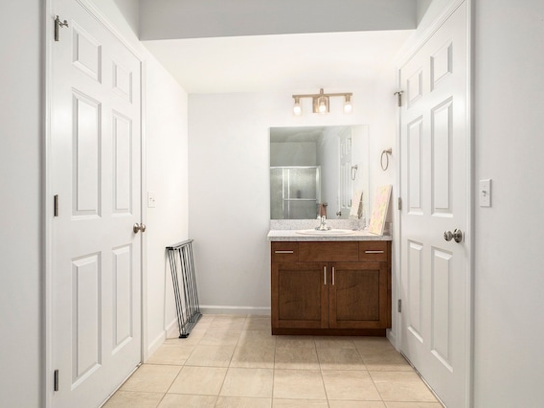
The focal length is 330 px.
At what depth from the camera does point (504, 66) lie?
1.34 m

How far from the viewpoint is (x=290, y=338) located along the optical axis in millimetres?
2744

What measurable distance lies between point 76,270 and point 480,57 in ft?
6.83

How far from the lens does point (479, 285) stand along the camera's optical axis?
1.53m

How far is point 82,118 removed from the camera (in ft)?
5.25

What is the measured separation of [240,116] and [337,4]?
145cm

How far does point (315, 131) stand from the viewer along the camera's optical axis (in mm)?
3329

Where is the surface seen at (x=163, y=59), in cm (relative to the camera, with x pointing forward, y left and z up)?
(255, 84, 111)

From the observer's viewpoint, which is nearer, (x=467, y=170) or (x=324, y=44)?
(x=467, y=170)

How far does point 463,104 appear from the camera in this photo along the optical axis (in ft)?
5.31

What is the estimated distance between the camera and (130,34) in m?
2.11

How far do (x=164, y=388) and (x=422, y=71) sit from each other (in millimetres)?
2484

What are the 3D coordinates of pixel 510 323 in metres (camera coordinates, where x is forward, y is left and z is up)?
(1.30, -0.91, -0.46)

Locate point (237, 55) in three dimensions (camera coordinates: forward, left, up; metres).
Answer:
(2.48, 0.26, 1.11)

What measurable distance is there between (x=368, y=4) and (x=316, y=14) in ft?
1.10

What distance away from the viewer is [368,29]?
2.17 m

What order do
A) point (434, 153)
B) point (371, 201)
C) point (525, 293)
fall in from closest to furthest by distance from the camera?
point (525, 293) < point (434, 153) < point (371, 201)

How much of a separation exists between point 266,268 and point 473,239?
211 cm

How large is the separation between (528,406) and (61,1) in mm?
2439

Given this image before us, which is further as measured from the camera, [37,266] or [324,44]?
[324,44]

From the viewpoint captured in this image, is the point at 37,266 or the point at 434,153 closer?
the point at 37,266

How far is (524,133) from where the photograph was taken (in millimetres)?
1233

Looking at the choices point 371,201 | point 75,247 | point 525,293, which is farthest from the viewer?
point 371,201
